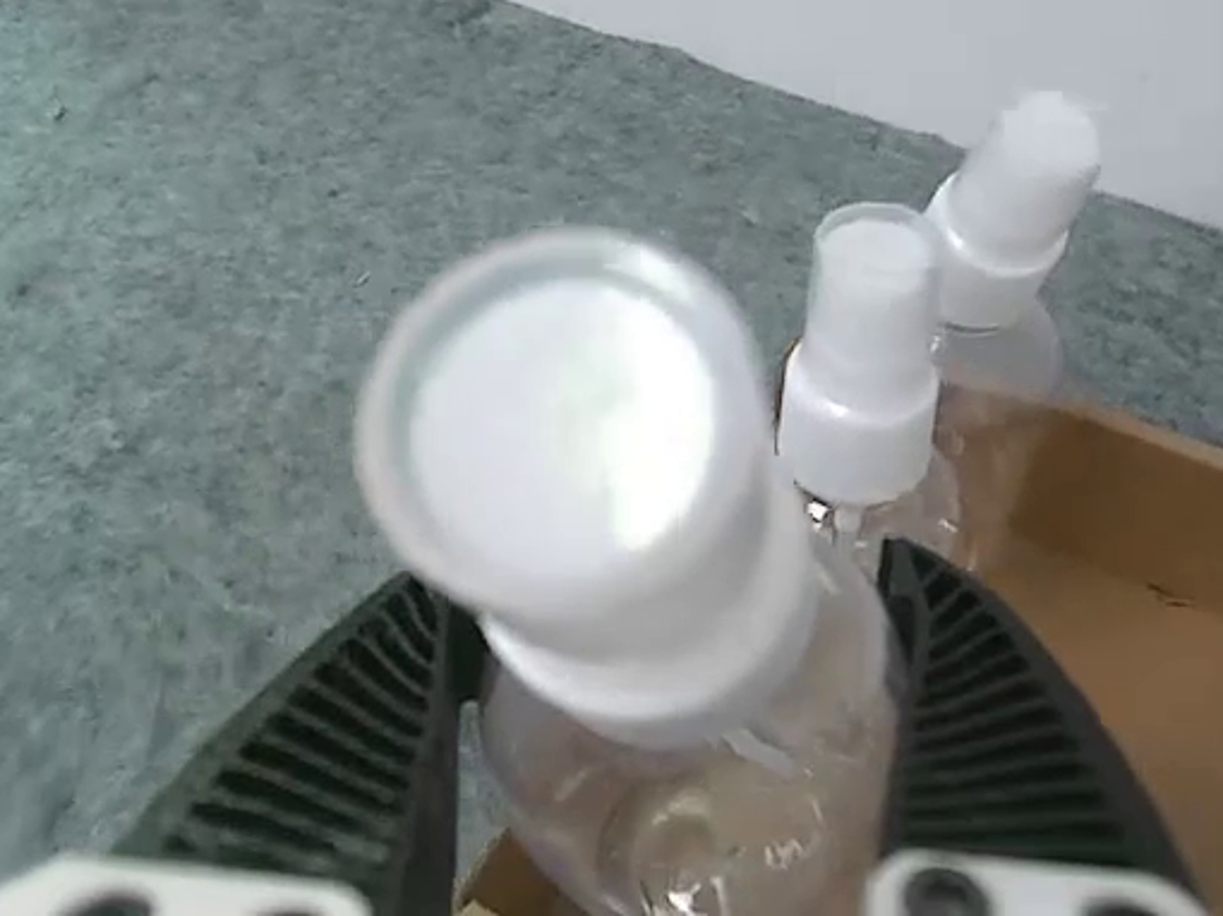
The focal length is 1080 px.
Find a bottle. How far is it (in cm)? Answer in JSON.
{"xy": [862, 377], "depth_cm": 15.8}
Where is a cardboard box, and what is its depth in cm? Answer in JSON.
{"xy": [1219, 598], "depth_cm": 26.6}
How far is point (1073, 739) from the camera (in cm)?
9.0
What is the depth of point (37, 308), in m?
0.358
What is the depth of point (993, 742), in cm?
9.1
